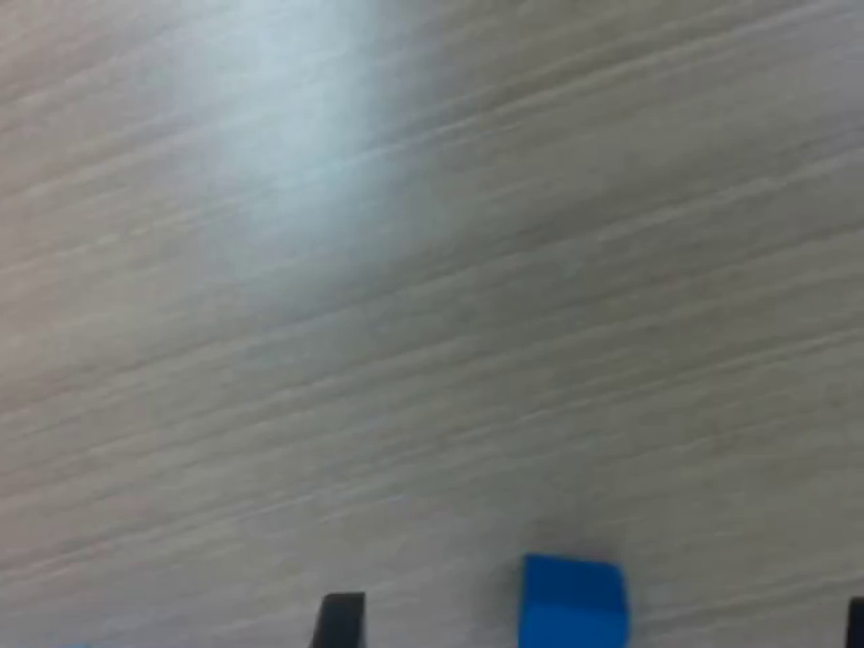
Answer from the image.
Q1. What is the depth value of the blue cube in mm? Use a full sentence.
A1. The range from the camera to the blue cube is 201 millimeters.

